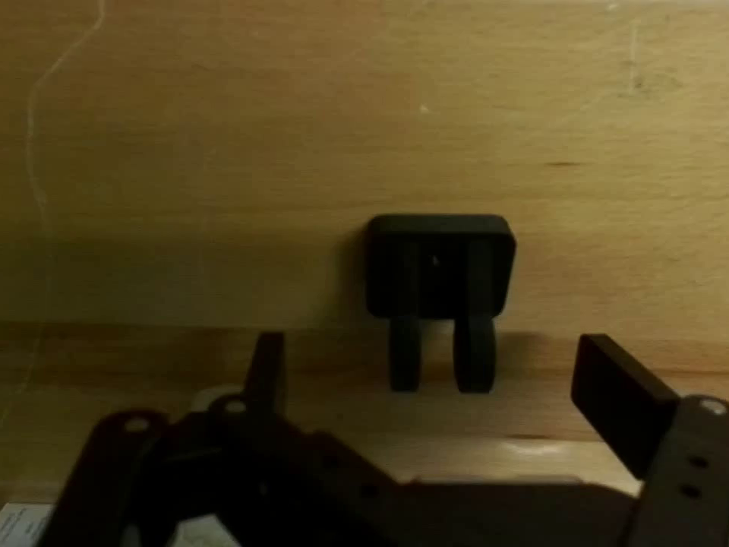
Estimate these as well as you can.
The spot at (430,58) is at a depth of 13.4 centimetres.
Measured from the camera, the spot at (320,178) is 14.9 centimetres away.
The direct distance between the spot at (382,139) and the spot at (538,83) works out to 3.9 centimetres.
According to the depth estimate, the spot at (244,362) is 18.3 centimetres from the camera.
